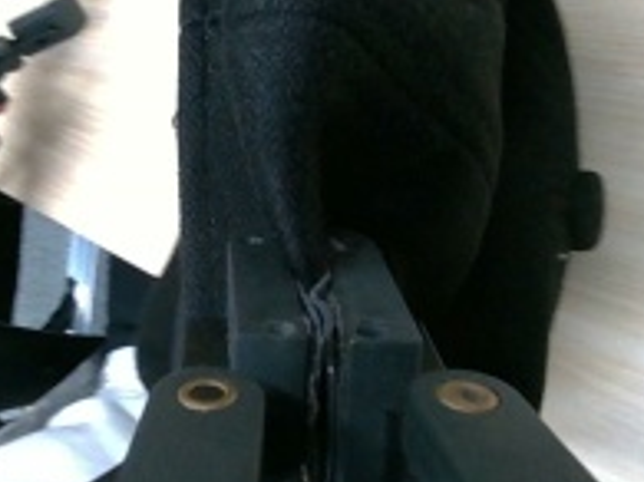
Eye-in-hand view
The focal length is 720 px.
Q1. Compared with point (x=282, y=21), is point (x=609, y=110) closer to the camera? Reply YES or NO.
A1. NO

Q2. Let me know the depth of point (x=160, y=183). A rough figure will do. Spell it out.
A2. thirty-nine centimetres

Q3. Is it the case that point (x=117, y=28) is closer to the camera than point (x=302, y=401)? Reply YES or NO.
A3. NO

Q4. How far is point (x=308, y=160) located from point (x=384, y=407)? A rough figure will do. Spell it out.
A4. three centimetres

